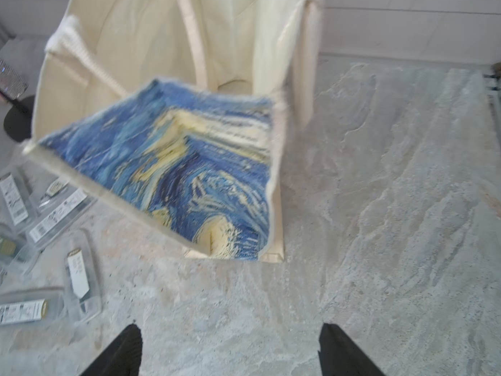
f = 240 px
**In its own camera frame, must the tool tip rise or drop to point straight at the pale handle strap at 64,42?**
I'd say up.

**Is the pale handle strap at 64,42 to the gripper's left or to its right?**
Going by the photo, left.

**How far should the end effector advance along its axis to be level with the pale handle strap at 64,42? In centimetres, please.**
13.6 cm or so.

